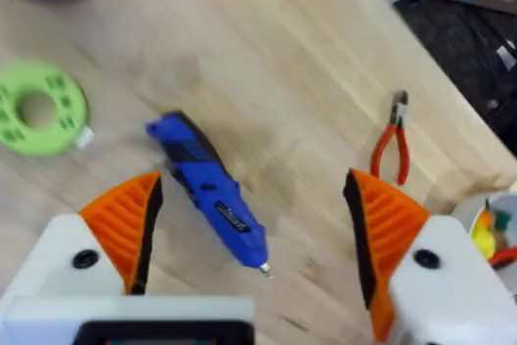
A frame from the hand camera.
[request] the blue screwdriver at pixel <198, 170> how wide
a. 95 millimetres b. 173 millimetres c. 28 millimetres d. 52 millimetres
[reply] d. 52 millimetres
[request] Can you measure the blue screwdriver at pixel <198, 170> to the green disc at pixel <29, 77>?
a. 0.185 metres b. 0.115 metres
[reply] a. 0.185 metres
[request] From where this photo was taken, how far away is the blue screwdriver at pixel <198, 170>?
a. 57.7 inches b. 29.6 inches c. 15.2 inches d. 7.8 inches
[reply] c. 15.2 inches
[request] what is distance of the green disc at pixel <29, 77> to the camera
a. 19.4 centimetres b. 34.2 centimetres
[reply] b. 34.2 centimetres
